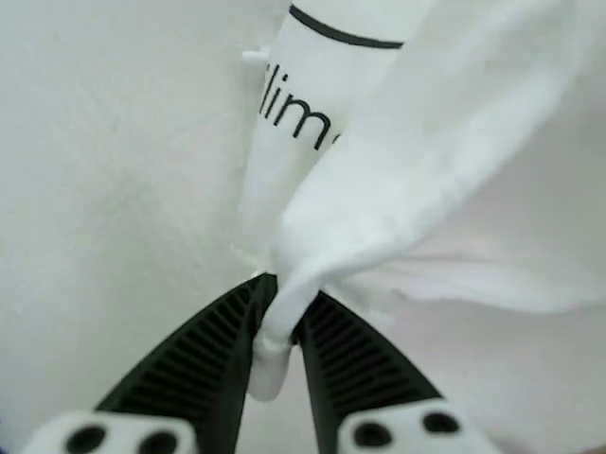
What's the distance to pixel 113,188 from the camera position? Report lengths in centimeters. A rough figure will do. 23cm
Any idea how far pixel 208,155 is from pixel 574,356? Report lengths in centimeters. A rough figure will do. 18cm
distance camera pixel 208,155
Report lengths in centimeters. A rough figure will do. 21cm
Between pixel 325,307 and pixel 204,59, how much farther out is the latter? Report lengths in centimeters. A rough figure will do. 9cm
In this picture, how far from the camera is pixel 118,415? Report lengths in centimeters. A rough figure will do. 8cm
